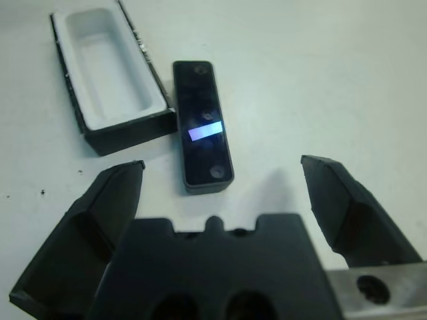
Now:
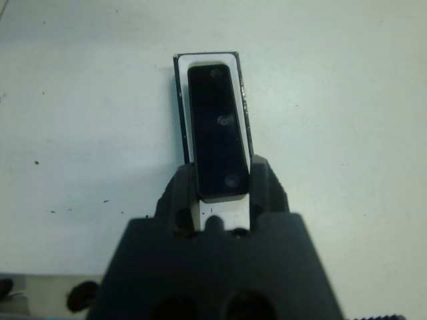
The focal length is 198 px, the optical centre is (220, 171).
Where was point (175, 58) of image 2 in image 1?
[49, 18]
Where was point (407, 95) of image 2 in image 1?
[305, 20]
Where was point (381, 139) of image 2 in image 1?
[297, 56]
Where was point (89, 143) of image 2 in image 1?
out of view
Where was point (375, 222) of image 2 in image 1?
[327, 127]
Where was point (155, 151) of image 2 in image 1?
[46, 117]
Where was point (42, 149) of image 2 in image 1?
out of view
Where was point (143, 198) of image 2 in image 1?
[35, 172]
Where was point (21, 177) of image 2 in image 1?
out of view
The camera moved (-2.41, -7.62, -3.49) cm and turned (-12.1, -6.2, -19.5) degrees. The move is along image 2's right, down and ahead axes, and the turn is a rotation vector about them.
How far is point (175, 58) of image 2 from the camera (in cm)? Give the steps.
In image 1: (49, 18)
Lens distortion: too large to triangulate
Estimated depth ≈ 14.4 cm
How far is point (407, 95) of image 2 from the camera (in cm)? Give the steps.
In image 1: (305, 20)
Lens distortion: too large to triangulate
Estimated depth ≈ 19.2 cm
